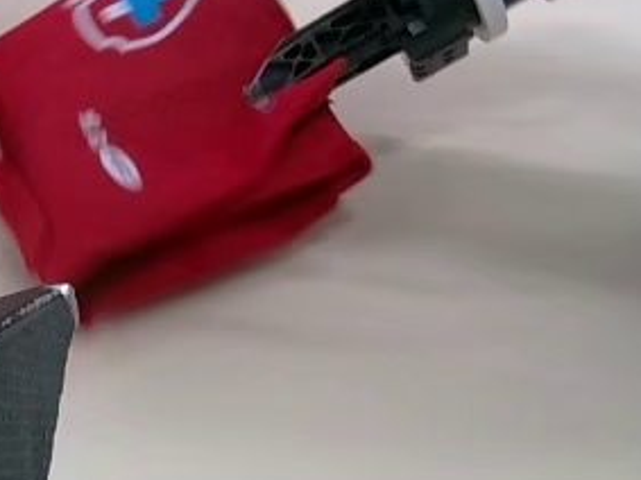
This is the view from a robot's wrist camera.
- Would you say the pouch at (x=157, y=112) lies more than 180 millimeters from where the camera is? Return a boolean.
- true
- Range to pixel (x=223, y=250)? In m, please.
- 0.372 meters
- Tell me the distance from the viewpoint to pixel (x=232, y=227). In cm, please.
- 37.7 centimeters
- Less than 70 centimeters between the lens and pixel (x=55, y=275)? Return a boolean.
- true
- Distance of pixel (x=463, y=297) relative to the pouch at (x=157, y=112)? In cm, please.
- 15.2 centimeters
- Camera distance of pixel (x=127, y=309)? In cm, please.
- 36.5 centimeters
